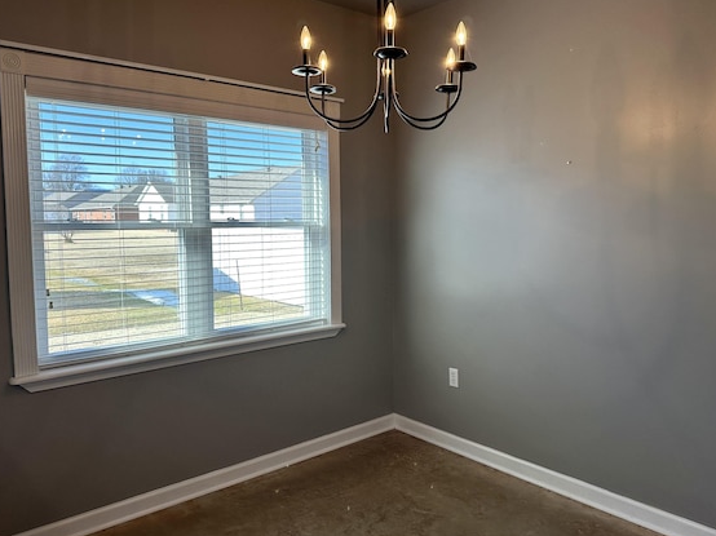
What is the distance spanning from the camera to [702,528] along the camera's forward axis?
2.32 metres

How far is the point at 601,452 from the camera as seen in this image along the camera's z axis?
8.65 feet

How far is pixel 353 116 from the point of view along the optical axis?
3.33m

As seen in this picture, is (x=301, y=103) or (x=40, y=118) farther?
(x=301, y=103)

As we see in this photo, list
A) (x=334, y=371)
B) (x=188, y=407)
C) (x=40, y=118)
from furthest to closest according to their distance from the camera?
(x=334, y=371) > (x=188, y=407) > (x=40, y=118)

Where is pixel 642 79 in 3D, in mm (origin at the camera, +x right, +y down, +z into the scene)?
(1249, -827, 2375)

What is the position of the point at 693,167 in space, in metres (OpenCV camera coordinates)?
(1.39, -0.42, 2.25)

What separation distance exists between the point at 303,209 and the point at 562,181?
1.43 metres

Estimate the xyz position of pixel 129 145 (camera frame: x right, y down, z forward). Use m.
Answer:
(-1.05, -0.57, 2.57)

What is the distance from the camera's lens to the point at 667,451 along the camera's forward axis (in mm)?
2408

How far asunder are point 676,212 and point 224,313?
7.26ft

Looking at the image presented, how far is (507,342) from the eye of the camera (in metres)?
3.01

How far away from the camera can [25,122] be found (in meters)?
2.27

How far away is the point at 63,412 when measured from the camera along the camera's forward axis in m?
2.45

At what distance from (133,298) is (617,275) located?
2.26 m

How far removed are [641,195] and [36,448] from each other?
112 inches

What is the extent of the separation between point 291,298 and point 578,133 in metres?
1.77

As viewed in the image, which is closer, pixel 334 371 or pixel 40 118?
pixel 40 118

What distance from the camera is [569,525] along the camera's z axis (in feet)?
8.24

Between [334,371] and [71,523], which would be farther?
[334,371]

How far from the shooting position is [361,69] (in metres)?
3.34

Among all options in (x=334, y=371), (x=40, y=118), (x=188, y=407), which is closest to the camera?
(x=40, y=118)

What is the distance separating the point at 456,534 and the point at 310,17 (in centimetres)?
277
